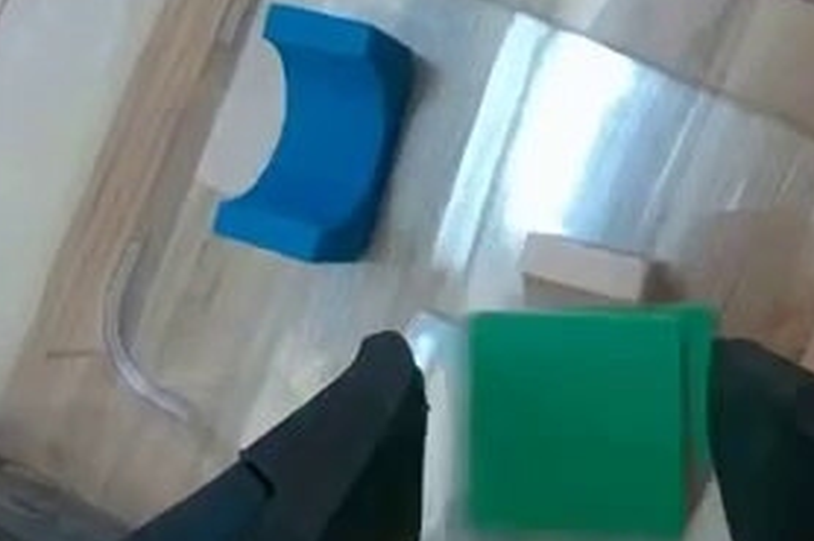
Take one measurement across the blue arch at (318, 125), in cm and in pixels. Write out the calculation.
Actual span ≈ 6.2 cm
Edge pixels: (279, 256), (351, 18)
Span in the image = sqrt((351 - 279)^2 + (256 - 18)^2) = 249 px
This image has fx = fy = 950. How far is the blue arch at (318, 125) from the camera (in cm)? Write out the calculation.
Distance = focal length * actual span / span in the image = 950 * 6.2 / 249 = 23.7 cm
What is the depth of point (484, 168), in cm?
25.8
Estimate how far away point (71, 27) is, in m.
0.294
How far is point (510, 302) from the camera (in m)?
0.255
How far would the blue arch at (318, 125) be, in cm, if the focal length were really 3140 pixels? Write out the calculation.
Distance = focal length * actual span / span in the image = 3140 * 6.2 / 249 = 78.2 cm
